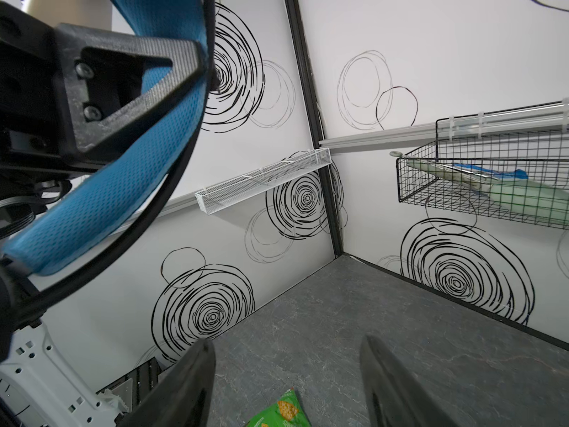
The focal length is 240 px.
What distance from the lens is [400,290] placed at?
69.9cm

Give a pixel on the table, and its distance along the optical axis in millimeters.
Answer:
[359,295], 721 millimeters

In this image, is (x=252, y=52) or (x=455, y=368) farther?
(x=252, y=52)

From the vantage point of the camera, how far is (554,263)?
18.39 inches

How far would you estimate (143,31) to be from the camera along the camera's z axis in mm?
127

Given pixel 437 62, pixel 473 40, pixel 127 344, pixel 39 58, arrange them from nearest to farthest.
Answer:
pixel 39 58 → pixel 473 40 → pixel 437 62 → pixel 127 344

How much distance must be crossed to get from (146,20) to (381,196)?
759mm

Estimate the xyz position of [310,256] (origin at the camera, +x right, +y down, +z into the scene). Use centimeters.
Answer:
(10.3, 16.3, 95.3)

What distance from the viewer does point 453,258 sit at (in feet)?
2.09

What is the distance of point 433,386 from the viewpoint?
0.45 metres

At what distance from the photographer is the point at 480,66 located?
450mm

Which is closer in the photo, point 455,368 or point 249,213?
point 455,368

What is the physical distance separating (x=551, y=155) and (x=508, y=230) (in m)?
0.18

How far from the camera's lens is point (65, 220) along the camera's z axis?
0.304 feet

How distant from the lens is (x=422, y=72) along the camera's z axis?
0.54 metres

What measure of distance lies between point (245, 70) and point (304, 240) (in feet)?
1.91

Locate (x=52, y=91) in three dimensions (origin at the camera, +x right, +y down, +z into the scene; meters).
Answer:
(-0.121, -0.060, 0.126)

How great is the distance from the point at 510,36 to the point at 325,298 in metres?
0.69
